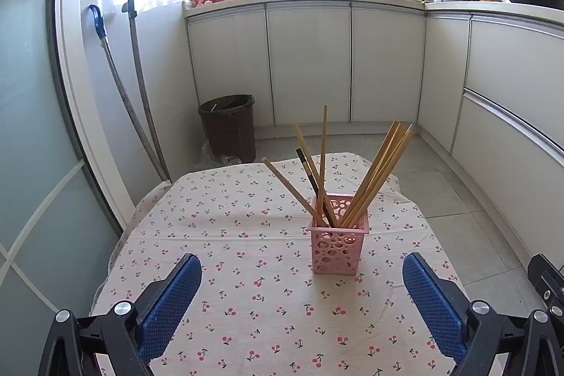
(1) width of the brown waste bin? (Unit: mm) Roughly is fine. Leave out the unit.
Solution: 226
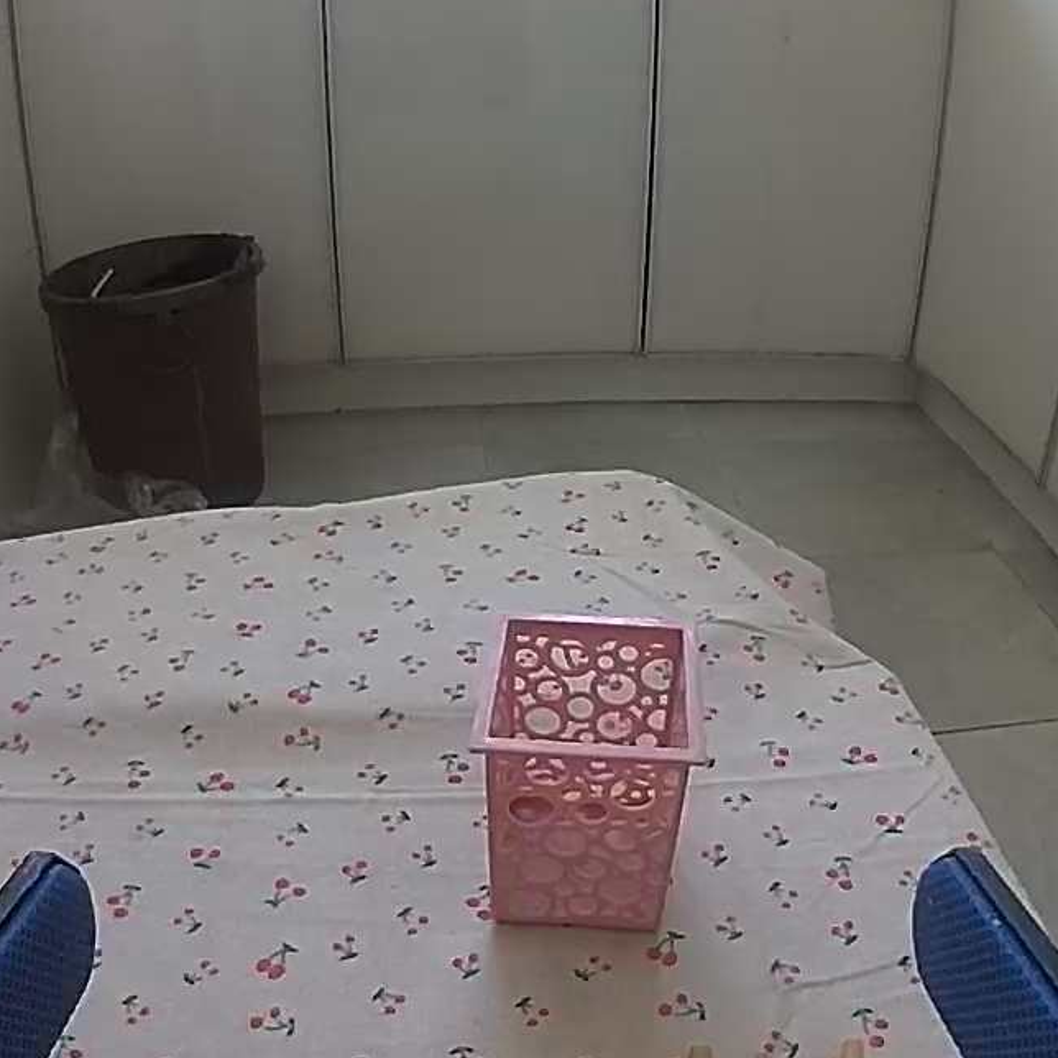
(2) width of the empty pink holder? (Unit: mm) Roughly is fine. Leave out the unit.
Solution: 69
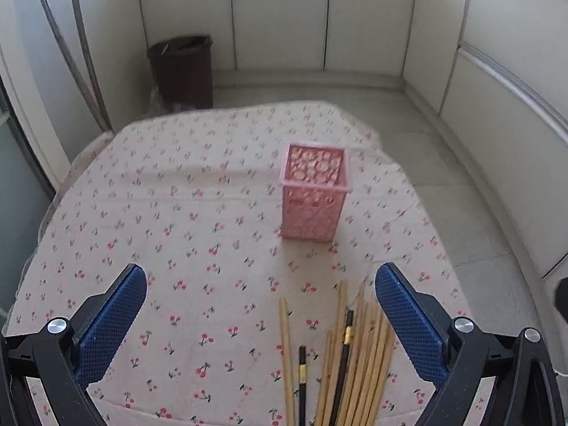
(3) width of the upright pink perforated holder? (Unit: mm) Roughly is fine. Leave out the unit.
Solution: 68
